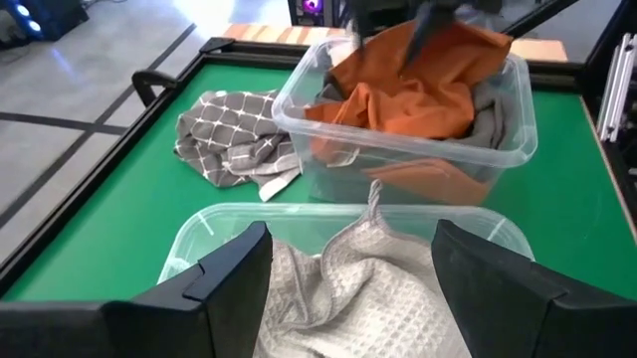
Operator: Distance from the jaw tips to the orange towel at x=418, y=85 along the approach axis? I need it in centimeters.
Robot: 28.7 centimeters
Operator: How big is the sideways gap from the hand to the orange towel at x=418, y=85, and which way? I need it in centimeters.
Robot: right by 9.9 centimeters
Operator: Could you work out how far sideways the hand needs to shift to line up with the grey patterned towel at x=224, y=134? I need it in centimeters.
Robot: left by 15.6 centimeters
Operator: How far must the end effector move forward until its tips are level with the grey patterned towel at x=224, y=134? I need it in centimeters.
Robot: 37.5 centimeters
Operator: how much up/down does the arm need to go, in the gripper's frame, to face the orange towel at x=418, y=85 straight on
I need it in centimeters.
Robot: up by 3.4 centimeters
